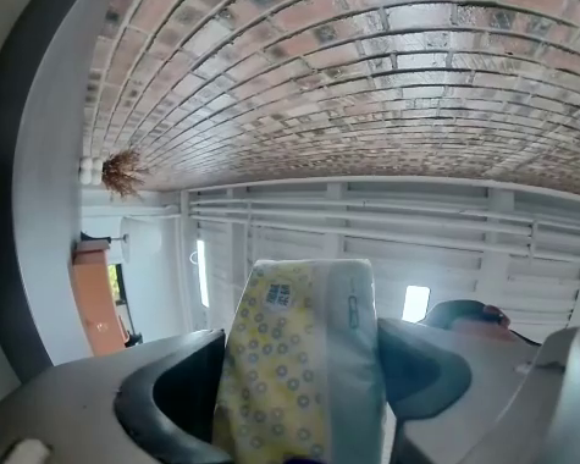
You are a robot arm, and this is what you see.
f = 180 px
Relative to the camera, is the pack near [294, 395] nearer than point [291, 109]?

Yes.

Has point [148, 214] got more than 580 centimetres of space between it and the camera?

No.

